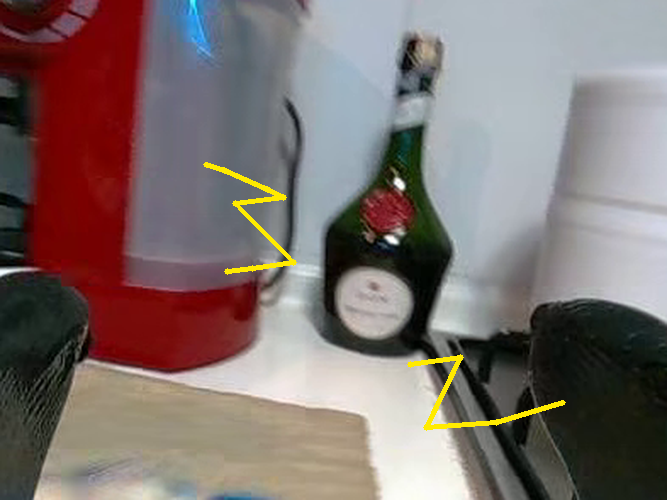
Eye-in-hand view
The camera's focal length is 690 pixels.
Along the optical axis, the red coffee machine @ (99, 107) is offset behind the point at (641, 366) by three hundred twenty-five millimetres.
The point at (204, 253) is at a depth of four hundred forty-one millimetres.
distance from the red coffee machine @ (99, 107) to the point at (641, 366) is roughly three hundred eighty-three millimetres
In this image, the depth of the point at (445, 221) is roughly six hundred nine millimetres.
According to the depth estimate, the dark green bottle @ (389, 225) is five hundred twenty-six millimetres from the camera.
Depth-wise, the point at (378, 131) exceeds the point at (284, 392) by one hundred seventy-six millimetres.
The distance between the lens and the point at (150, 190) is four hundred fifteen millimetres.
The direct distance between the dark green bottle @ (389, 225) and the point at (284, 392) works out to one hundred sixty-two millimetres.
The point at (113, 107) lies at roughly four hundred five millimetres from the camera.
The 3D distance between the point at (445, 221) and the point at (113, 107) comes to three hundred thirteen millimetres.
